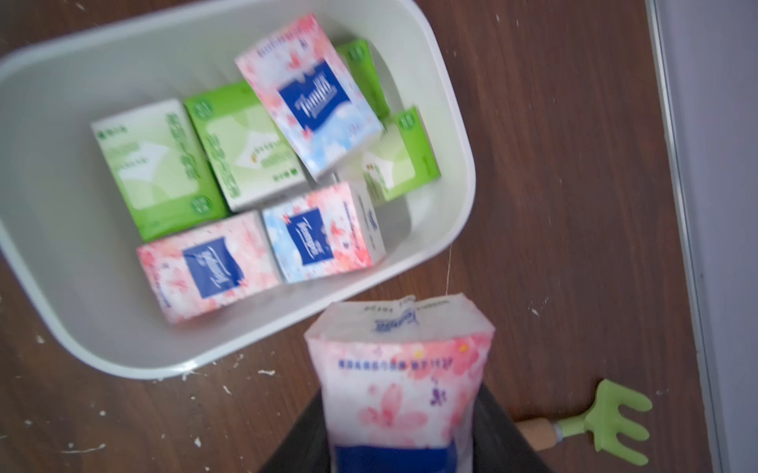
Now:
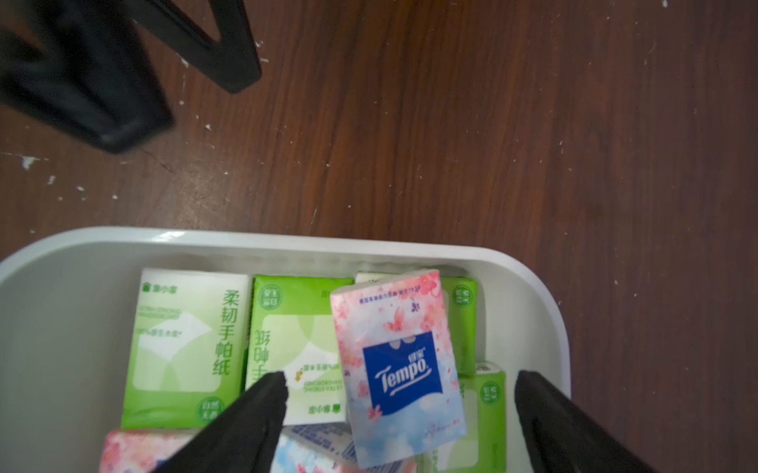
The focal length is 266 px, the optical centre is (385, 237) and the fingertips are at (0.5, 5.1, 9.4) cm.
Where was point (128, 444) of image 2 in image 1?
[155, 249]
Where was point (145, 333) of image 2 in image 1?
[121, 168]
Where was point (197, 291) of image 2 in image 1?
[142, 123]
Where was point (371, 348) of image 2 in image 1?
[283, 87]
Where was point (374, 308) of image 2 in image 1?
[272, 56]
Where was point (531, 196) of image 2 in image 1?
out of view
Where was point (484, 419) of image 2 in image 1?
[409, 142]
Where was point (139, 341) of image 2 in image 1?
[120, 176]
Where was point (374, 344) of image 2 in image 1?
[284, 83]
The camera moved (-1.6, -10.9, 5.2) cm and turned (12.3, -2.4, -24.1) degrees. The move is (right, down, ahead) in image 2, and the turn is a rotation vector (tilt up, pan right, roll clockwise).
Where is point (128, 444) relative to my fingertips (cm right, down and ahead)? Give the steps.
Same point in image 1: (155, 249)
Lens distortion: small
With the camera's turn undone = (155, 249) rotated by (-12.3, 2.4, 24.1) degrees = (178, 214)
Shift in y = 214 − 444 = -230 px
Pixels from centre = 214 − 237 = -23 px
Depth = (focal length × move down − pixels from centre × move ahead) ÷ shift = (266 × (-10.9) − (-23) × 5.2) ÷ (-230) = (-2899.4 − (-119.6)) ÷ (-230) = -2779.8 ÷ (-230) = 12.1 cm
Right of the camera ≈ -11.7 cm
Down from the camera ≈ 8.8 cm
From the fingertips = (right, down, depth) − fingertips = (-11.7, 8.8, 12.1) − (0.5, 5.1, 9.4) = (-12.2, 3.7, 2.7) cm
If I closed now, would that point be between the fingertips? no
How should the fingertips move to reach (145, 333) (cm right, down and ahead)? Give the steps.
Same point in image 1: (121, 168)
Lens distortion: small
With the camera's turn undone = (121, 168) rotated by (-12.3, 2.4, 24.1) degrees = (193, 138)
Shift in y = 138 − 333 = -195 px
Pixels from centre = 138 − 237 = -99 px
Depth = (focal length × move down − pixels from centre × move ahead) ÷ shift = (266 × (-10.9) − (-99) × 5.2) ÷ (-195) = (-2899.4 − (-514.8)) ÷ (-195) = -2384.6 ÷ (-195) = 12.2 cm
Right of the camera ≈ -11.1 cm
Down from the camera ≈ 4.1 cm
From the fingertips = (right, down, depth) − fingertips = (-11.1, 4.1, 12.2) − (0.5, 5.1, 9.4) = (-11.6, -1.0, 2.8) cm
If I closed now, would that point be between the fingertips? no
